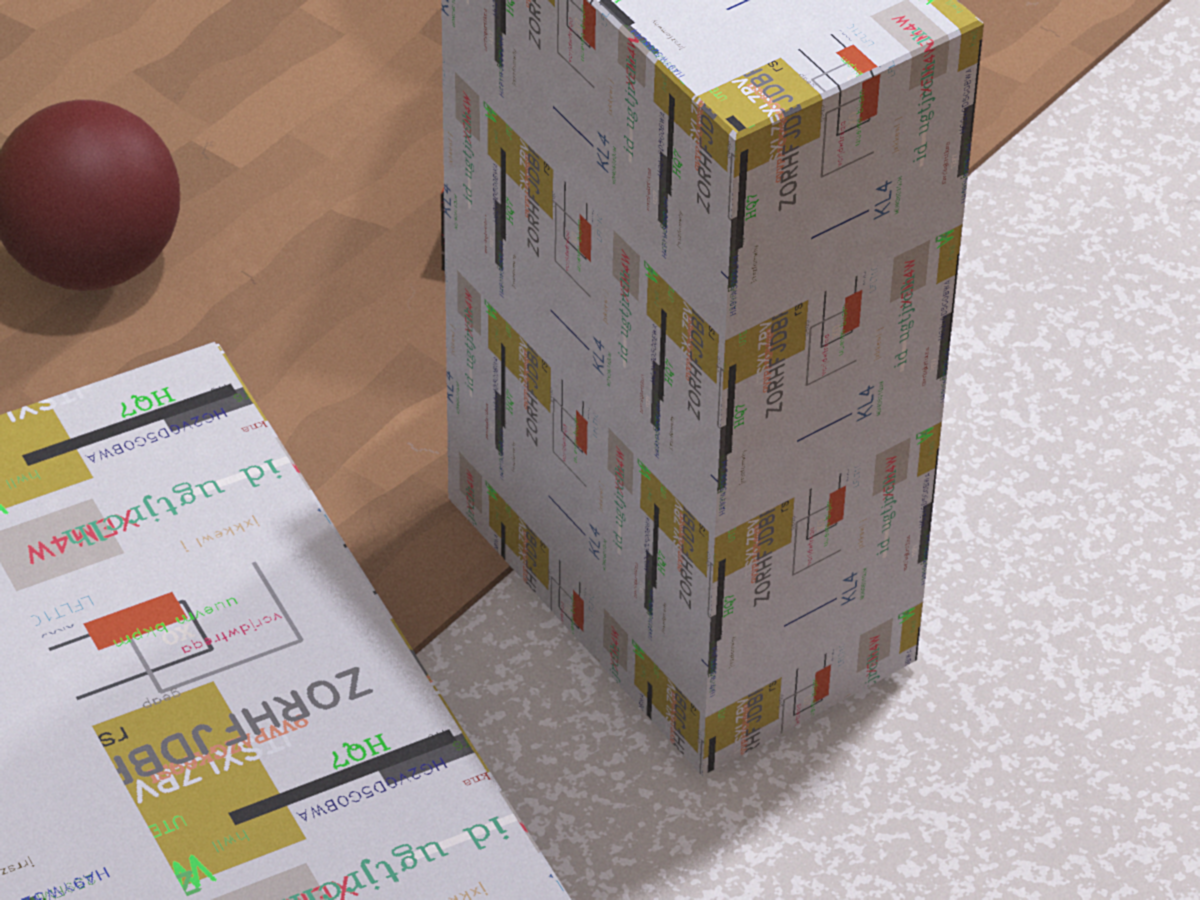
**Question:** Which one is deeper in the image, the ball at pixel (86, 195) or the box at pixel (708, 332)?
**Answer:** The ball.

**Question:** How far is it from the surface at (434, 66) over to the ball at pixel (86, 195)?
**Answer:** About 12.2 centimetres.

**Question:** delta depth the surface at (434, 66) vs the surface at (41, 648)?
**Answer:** About 15.6 centimetres.

